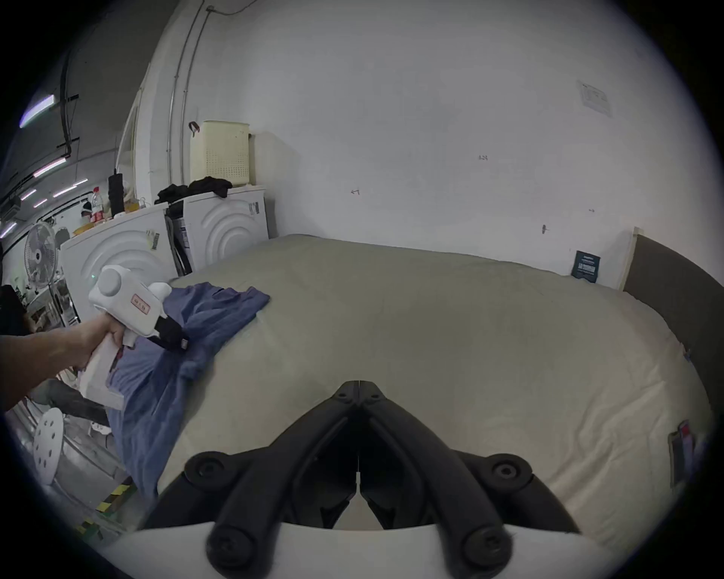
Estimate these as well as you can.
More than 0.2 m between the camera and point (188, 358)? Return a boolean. true
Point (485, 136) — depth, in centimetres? 72.1
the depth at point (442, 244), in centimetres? 104.2
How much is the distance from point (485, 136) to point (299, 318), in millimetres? 1087
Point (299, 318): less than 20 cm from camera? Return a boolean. false
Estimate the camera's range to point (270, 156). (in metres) 1.242
